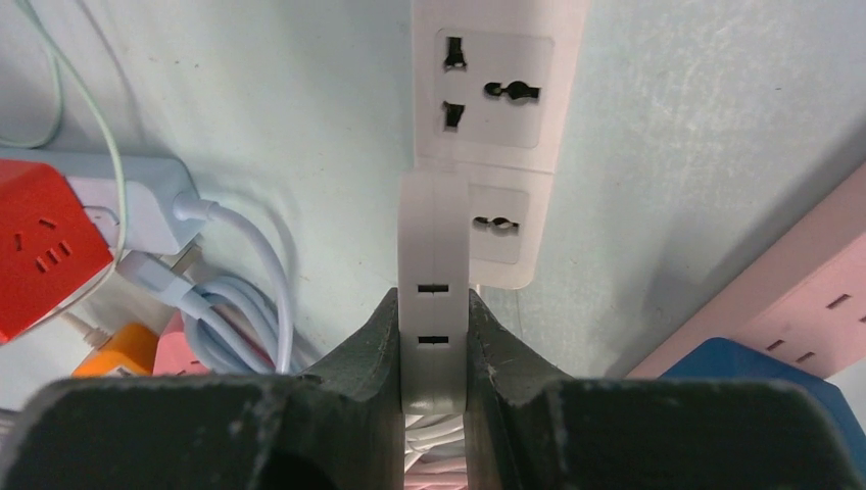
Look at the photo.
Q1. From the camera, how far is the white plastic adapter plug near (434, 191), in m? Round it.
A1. Roughly 0.10 m.

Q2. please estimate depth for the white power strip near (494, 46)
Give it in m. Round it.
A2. Roughly 0.13 m.

